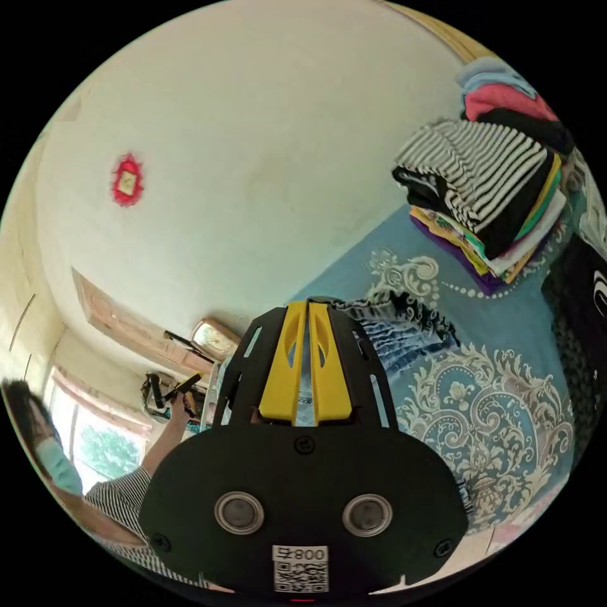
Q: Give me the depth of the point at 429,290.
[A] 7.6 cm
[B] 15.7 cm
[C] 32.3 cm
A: C
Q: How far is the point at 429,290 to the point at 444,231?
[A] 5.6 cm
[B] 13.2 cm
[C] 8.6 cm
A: B
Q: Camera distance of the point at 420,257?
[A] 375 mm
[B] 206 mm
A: A
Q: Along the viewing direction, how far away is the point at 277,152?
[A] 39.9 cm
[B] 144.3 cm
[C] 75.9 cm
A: A
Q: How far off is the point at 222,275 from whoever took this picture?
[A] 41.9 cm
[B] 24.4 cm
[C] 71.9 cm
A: C
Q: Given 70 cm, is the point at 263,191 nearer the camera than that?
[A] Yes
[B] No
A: A
